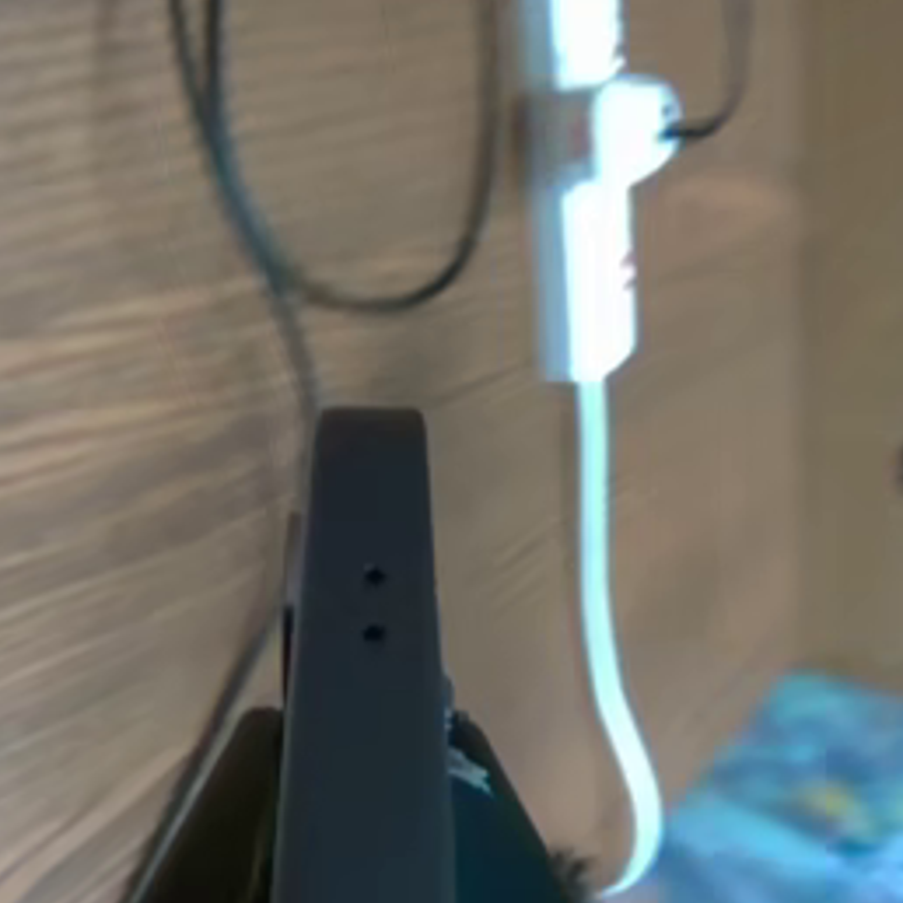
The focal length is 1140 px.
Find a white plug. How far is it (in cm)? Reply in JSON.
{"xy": [600, 110], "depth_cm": 53.5}
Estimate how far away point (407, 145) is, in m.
0.498
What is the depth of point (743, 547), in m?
0.864
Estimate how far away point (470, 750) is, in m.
0.085
